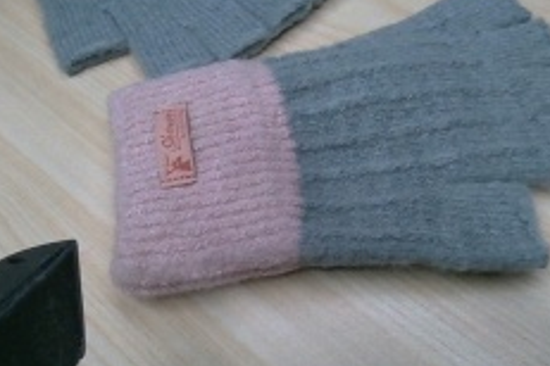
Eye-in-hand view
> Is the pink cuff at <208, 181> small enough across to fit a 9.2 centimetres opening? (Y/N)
Y
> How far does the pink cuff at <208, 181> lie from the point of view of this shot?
15.0 centimetres
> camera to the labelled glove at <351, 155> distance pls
15.7 centimetres
